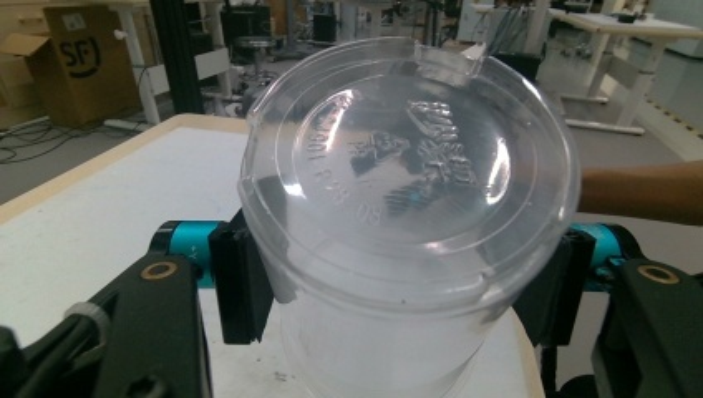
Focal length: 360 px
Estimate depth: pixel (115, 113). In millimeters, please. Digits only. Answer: 2328
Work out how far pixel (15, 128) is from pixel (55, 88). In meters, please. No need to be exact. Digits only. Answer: 0.40
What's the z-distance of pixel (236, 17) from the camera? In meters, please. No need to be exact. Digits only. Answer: 3.35
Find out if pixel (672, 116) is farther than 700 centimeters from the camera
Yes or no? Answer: no
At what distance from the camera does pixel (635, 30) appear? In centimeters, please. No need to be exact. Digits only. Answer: 229
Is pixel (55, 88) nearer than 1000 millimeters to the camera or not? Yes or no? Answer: no
